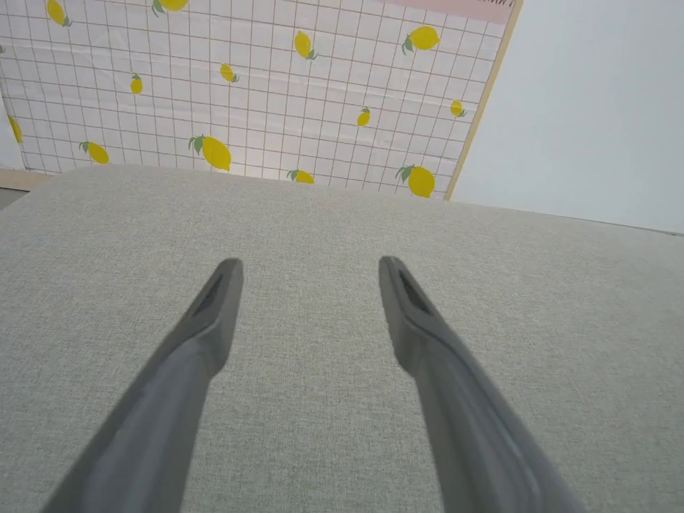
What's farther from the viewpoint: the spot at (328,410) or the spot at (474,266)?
The spot at (474,266).

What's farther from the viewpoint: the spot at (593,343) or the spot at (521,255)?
The spot at (521,255).

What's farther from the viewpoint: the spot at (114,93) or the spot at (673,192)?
The spot at (673,192).

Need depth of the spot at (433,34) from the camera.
Approx. 0.819 m.

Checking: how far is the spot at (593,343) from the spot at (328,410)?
Approx. 0.227 m.

